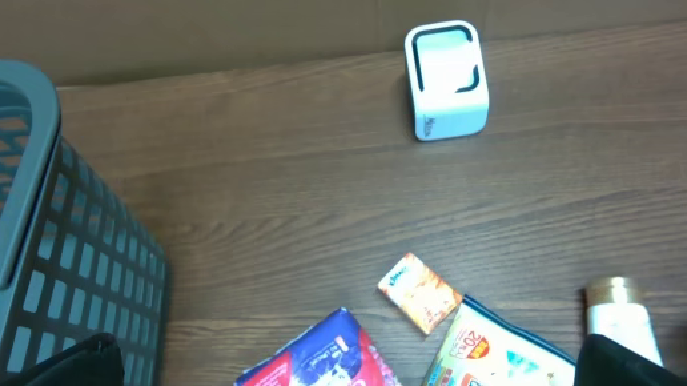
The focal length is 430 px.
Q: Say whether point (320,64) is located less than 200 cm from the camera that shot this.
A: Yes.
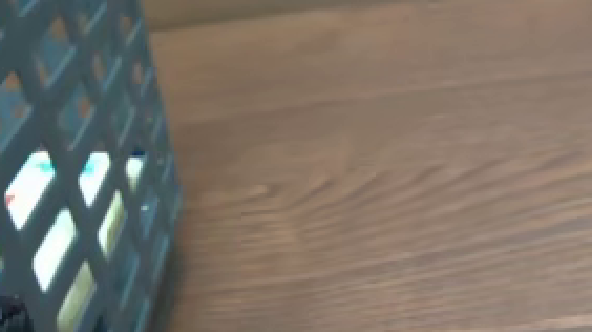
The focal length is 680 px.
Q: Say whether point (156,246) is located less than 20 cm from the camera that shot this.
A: No.
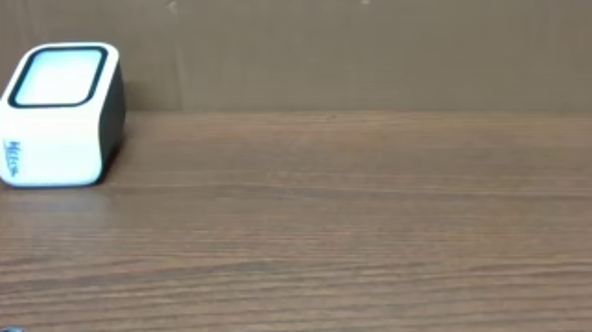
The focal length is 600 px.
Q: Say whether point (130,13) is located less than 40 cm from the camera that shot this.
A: No.
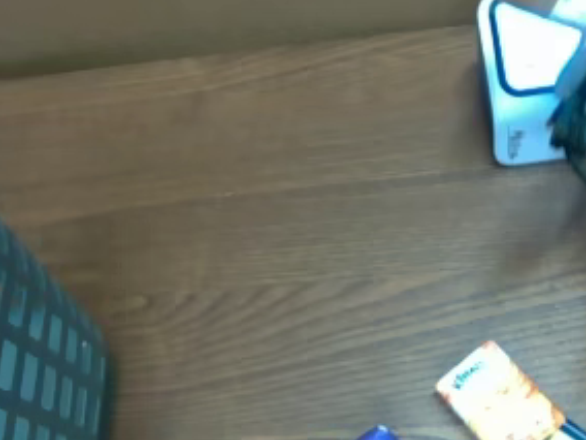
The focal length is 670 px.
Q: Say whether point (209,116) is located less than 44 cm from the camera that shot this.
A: No.
